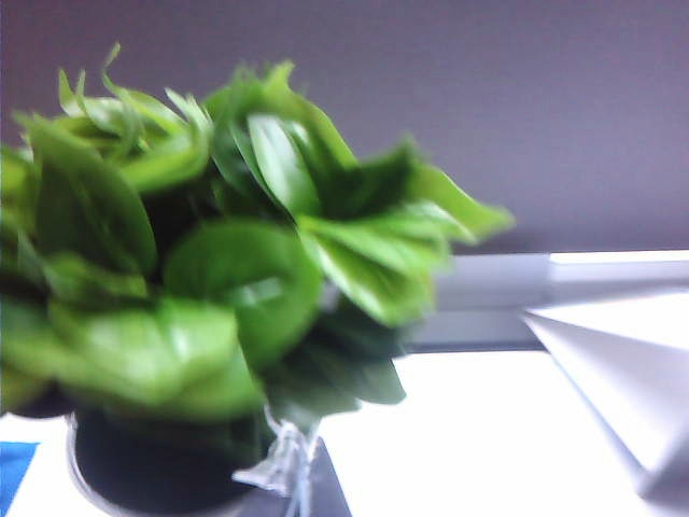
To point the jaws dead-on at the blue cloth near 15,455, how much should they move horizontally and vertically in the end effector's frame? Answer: 11.2 inches left, then 10.7 inches down
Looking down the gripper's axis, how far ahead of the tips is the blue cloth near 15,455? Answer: 8.6 inches
